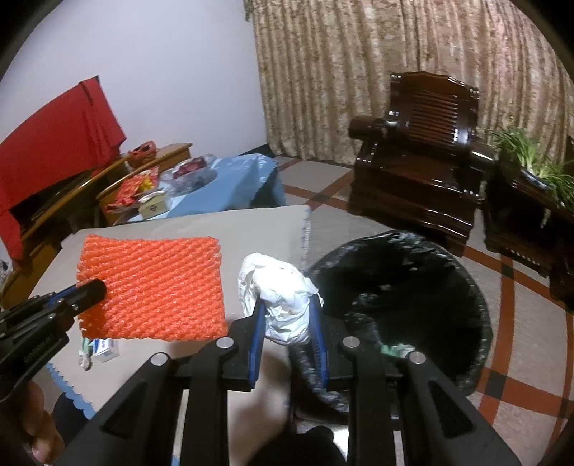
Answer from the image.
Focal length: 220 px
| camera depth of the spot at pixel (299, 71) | 174 centimeters |
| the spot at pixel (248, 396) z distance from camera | 25 centimeters |
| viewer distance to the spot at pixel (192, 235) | 57 centimeters |
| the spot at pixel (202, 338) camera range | 15 centimeters |
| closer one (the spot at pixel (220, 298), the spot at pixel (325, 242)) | The spot at pixel (220, 298) |
